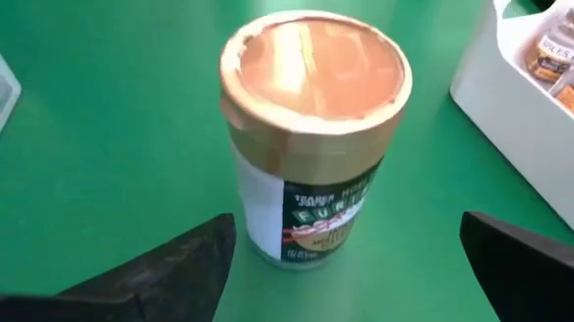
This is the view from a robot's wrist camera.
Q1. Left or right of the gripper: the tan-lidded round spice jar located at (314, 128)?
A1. Left

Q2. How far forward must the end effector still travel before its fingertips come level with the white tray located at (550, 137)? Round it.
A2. 0.09 metres

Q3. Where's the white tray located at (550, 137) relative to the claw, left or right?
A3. Right

